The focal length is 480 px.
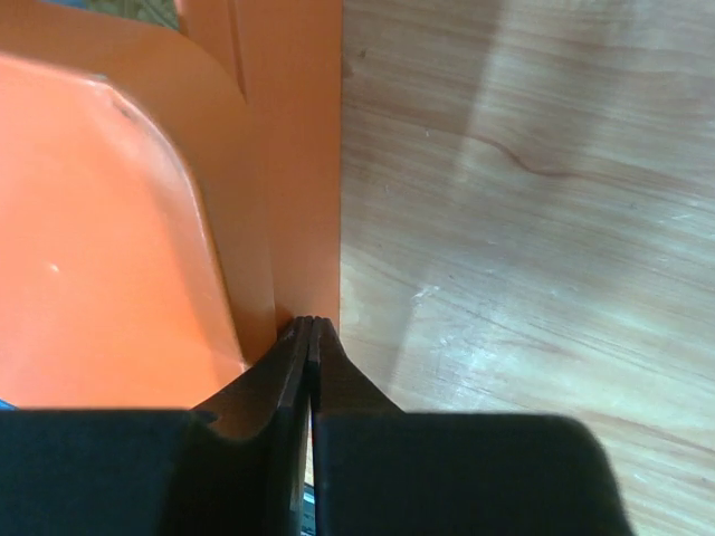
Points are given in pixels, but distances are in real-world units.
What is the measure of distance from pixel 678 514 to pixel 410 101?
0.634 feet

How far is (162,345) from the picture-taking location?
0.12 meters

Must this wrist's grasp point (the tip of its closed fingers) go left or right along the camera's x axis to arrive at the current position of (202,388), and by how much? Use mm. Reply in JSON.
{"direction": "left", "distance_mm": 29}

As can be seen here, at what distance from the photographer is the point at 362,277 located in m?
0.18

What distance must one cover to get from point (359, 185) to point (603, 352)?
96mm

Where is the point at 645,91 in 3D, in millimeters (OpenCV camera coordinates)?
(65, -40, 111)

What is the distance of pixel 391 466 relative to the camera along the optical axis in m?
0.03

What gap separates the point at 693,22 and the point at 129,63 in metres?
0.11

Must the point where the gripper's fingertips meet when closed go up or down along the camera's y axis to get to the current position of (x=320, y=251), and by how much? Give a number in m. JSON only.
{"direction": "up", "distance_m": 0.024}

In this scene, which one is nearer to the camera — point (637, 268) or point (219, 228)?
point (219, 228)

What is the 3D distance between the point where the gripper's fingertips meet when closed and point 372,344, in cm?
5.6

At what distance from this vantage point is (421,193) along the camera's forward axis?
0.15 metres

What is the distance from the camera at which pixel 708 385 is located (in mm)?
154

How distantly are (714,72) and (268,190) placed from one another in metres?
0.10

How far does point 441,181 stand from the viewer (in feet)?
0.47

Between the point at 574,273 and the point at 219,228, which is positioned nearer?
the point at 219,228

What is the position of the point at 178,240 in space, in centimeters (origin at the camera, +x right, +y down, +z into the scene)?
(-3.6, -0.5, 9.3)

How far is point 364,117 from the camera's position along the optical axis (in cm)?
13.9

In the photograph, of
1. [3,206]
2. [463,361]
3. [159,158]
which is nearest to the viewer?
[159,158]

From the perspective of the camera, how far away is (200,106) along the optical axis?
0.08m

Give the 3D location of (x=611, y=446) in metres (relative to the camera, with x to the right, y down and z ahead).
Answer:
(0.096, 0.067, 0.186)

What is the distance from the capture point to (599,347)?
16.0 centimetres

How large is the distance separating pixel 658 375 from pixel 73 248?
17.5 cm

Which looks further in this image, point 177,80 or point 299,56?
point 299,56

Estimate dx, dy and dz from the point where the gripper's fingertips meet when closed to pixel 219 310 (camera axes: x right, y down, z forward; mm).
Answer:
(-16, -9, -44)

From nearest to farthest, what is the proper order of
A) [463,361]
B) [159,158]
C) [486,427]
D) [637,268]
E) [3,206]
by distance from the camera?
[486,427] → [159,158] → [3,206] → [637,268] → [463,361]

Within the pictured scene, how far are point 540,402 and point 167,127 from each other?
165 mm
